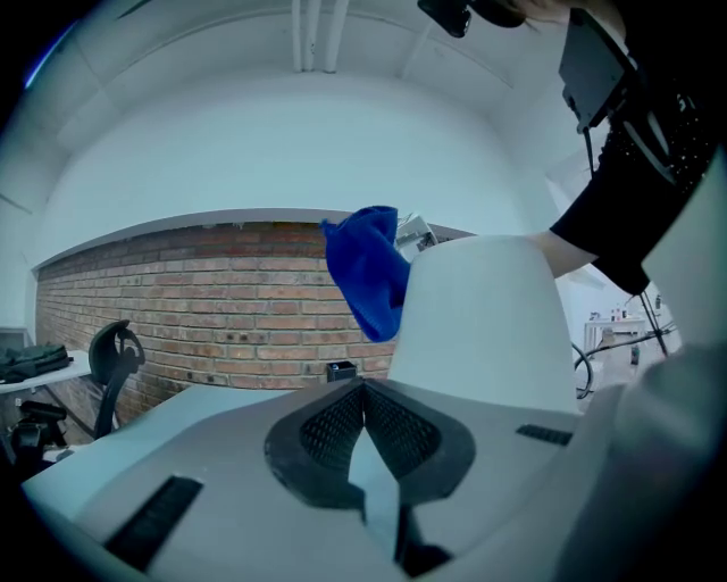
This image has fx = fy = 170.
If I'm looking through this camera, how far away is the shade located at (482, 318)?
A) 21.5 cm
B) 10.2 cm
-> B)
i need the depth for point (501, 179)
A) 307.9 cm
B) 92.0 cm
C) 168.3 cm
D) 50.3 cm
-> B)
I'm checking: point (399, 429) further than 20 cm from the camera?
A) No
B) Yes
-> A)
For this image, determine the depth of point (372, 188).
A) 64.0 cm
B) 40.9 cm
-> A)
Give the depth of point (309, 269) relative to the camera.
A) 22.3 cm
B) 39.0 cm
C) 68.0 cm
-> C)
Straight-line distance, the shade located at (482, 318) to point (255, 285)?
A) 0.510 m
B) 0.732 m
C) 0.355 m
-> B)
